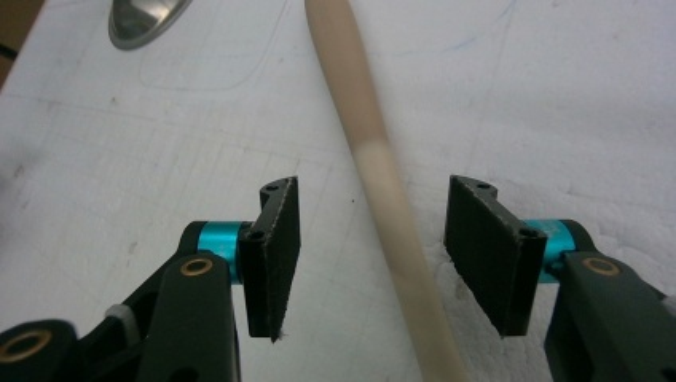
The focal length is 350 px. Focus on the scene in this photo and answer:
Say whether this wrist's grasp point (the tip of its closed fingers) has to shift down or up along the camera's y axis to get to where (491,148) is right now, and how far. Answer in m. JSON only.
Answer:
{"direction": "up", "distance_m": 0.022}

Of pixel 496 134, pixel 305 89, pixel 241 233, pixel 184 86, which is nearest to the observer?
pixel 241 233

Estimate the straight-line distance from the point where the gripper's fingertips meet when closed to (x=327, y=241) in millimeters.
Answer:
45

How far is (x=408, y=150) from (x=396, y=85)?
0.110 ft

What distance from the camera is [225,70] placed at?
0.737 feet

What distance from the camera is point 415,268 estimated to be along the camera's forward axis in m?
0.12

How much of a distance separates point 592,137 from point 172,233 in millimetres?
208

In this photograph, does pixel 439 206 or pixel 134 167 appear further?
pixel 134 167

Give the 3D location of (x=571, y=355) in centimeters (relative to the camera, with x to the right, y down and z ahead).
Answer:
(4.4, 3.1, 6.4)

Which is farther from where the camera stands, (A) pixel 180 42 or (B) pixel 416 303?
(A) pixel 180 42

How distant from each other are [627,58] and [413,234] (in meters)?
0.09

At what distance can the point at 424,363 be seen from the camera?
0.12 metres

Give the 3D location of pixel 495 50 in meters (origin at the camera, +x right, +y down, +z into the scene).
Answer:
(0.063, -0.057, 0.139)

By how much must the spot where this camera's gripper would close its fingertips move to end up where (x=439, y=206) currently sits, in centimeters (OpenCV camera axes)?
(3.0, 0.0, 2.0)

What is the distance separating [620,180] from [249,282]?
0.376ft

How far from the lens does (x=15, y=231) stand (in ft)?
1.03

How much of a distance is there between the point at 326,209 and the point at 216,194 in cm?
7.4

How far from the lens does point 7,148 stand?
15.05 inches

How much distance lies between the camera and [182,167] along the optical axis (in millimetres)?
218

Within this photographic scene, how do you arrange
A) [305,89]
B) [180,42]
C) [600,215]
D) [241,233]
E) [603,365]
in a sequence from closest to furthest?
[603,365] < [241,233] < [600,215] < [305,89] < [180,42]

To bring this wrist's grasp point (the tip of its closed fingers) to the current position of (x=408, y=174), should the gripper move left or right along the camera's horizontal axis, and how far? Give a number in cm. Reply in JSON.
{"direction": "right", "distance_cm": 2.0}

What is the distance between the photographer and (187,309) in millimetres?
57

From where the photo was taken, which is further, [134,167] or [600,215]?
[134,167]

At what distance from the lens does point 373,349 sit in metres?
0.13

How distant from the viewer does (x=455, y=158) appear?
0.443 ft

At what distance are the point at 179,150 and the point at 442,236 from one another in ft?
0.58

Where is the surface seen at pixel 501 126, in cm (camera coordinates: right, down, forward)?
(6.1, -2.4, 13.0)
